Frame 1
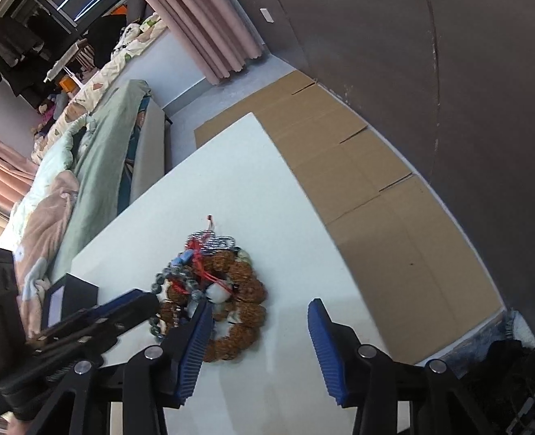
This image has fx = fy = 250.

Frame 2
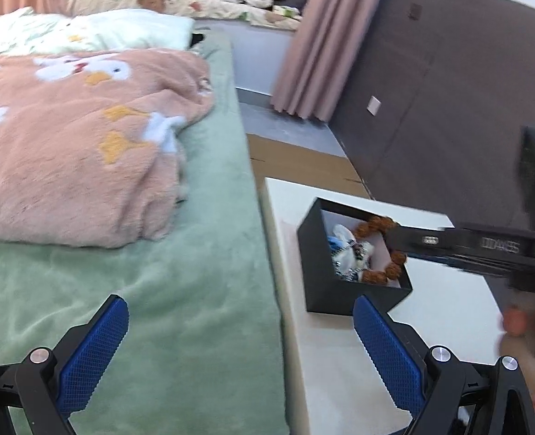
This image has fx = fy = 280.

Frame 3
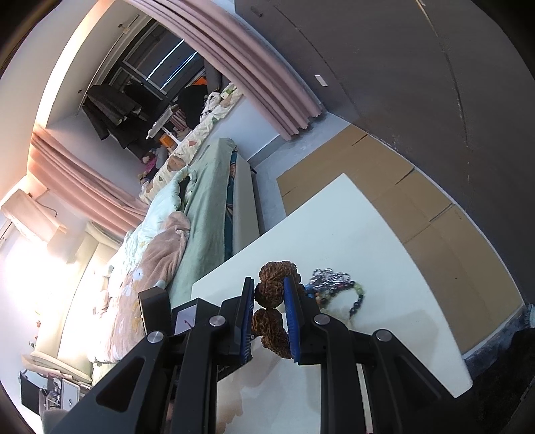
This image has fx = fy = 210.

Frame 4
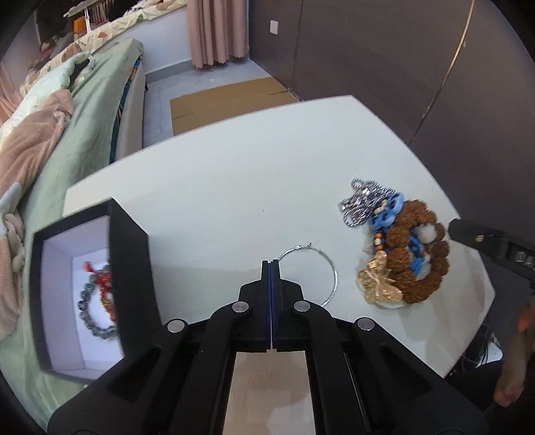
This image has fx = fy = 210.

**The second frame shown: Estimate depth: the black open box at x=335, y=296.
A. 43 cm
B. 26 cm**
B

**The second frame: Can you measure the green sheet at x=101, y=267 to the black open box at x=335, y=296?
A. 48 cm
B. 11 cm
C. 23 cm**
C

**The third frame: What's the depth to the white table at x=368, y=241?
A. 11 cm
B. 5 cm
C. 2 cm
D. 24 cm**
D

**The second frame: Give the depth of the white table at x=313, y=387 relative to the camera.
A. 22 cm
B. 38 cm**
A

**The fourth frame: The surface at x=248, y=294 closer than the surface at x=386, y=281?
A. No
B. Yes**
B

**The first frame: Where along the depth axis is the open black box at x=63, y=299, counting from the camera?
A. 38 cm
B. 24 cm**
B

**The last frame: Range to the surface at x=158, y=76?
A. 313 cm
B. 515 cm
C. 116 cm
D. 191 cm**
C

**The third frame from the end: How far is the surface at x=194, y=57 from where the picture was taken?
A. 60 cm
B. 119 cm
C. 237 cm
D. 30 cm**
A

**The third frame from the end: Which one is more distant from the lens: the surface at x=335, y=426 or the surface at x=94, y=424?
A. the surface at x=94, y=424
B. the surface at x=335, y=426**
B

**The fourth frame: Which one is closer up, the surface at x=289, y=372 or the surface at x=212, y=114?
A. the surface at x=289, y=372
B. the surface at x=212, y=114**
A

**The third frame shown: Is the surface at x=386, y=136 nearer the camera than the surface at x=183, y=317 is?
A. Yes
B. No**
B

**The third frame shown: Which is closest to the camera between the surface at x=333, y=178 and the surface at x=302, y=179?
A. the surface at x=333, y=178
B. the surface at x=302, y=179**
A

